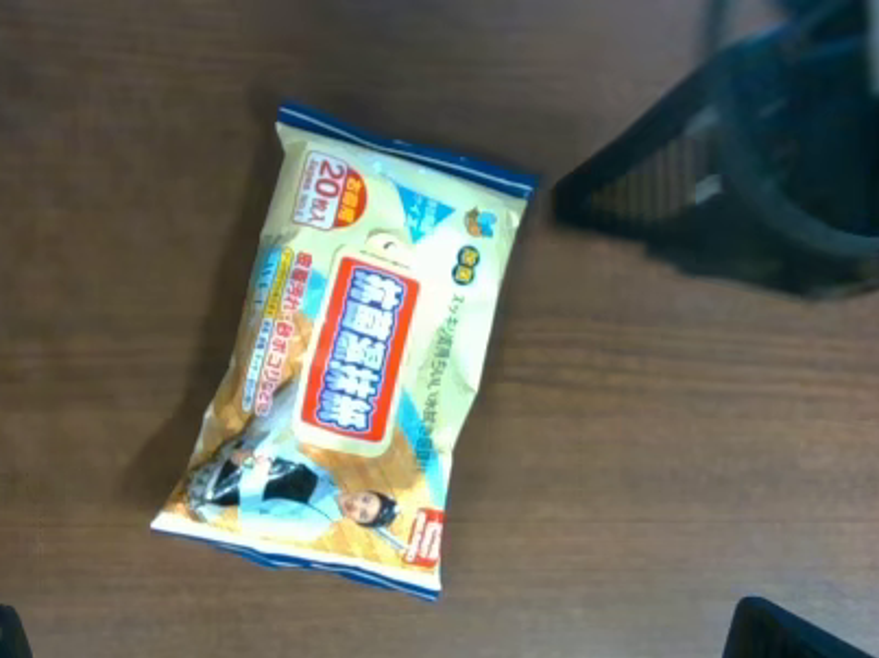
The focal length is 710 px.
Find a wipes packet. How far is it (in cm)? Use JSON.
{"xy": [310, 491], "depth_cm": 32.1}
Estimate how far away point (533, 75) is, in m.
0.41
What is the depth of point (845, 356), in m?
0.41
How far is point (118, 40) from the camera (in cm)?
38.0
